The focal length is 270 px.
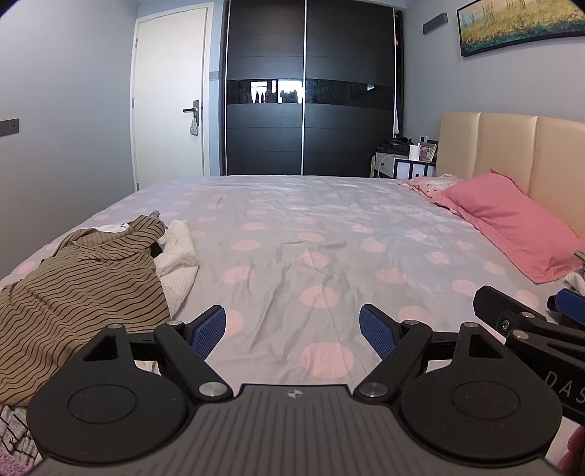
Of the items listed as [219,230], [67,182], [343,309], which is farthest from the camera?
[67,182]

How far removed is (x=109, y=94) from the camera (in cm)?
170.5

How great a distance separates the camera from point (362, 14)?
6.274ft

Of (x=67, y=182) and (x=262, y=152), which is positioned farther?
(x=262, y=152)

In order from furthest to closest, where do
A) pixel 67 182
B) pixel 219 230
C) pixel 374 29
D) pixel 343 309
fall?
pixel 374 29, pixel 67 182, pixel 219 230, pixel 343 309

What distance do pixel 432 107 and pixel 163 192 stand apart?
6.516 feet

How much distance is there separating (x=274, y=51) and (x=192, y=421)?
2685mm

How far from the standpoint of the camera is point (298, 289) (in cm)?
48.1

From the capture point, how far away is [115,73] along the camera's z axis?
1698 millimetres

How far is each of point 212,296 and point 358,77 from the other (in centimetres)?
246.3

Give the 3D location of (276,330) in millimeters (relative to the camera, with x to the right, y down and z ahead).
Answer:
(-27, 129, 382)

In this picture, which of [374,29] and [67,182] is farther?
[374,29]

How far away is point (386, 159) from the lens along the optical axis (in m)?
1.92

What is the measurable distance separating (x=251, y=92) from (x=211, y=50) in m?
0.58

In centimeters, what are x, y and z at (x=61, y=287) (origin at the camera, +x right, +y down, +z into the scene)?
(-34.2, 6.7, 28.7)

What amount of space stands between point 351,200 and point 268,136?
1535 mm

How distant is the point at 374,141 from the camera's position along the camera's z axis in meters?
2.38

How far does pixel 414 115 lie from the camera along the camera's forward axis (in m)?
2.11

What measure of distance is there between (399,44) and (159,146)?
253.4 centimetres

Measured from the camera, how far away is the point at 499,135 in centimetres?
101.4

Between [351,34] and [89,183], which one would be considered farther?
[351,34]

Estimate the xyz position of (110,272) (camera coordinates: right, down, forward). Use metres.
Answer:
(-0.294, 0.051, 0.363)

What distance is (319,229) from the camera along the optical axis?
0.78 metres
